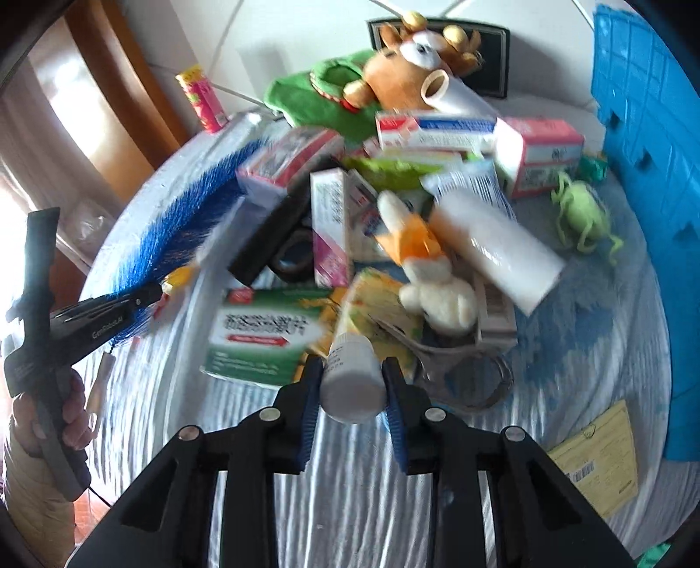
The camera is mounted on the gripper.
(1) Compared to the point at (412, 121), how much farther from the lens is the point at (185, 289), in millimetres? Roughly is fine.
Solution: 45mm.
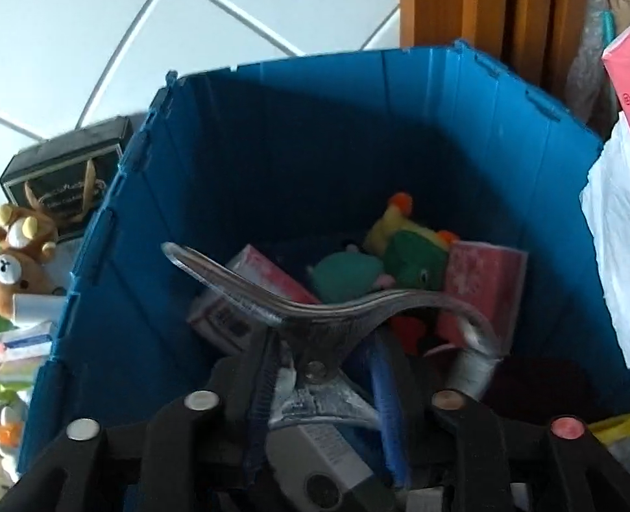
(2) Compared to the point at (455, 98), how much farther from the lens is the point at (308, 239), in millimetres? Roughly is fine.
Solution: 140mm.
